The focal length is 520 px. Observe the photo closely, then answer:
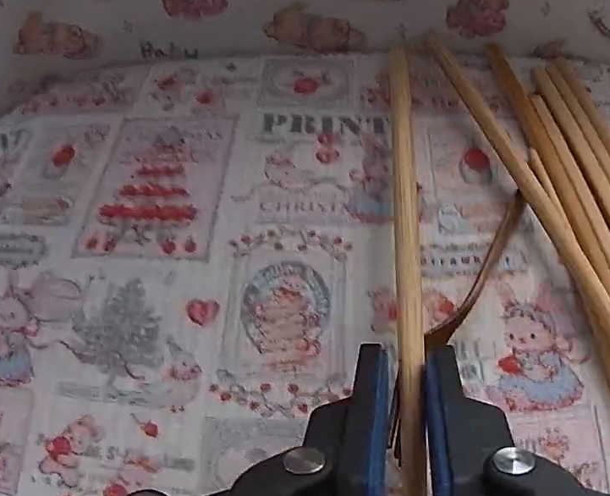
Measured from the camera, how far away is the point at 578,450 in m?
0.13

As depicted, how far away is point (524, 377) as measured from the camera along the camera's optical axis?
145 millimetres

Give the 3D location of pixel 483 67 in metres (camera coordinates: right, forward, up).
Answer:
(0.085, 0.232, 0.089)

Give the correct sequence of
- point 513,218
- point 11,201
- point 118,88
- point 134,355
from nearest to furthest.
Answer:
point 134,355, point 513,218, point 11,201, point 118,88

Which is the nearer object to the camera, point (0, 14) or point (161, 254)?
point (161, 254)

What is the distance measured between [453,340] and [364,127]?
0.10m

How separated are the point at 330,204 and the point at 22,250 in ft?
0.40

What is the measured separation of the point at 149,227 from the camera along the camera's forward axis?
186 mm

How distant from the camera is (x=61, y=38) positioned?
226 millimetres

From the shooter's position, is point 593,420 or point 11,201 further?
point 11,201

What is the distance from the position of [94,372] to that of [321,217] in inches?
3.71

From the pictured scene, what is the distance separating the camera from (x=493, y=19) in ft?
0.72

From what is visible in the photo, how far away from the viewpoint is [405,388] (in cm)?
11.9

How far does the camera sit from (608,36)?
0.22m

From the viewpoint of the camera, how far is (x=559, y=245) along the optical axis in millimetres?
158

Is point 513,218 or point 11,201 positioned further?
point 11,201

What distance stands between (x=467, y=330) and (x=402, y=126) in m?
0.08

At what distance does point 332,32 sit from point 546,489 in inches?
8.58

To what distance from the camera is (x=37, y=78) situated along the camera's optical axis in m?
0.24

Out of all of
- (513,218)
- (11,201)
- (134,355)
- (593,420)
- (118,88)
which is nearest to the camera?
(593,420)

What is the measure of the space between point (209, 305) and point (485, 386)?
0.09 meters

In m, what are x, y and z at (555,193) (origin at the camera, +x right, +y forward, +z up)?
(0.095, 0.181, 0.021)

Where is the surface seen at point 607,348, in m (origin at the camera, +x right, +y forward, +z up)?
(0.096, 0.144, -0.034)
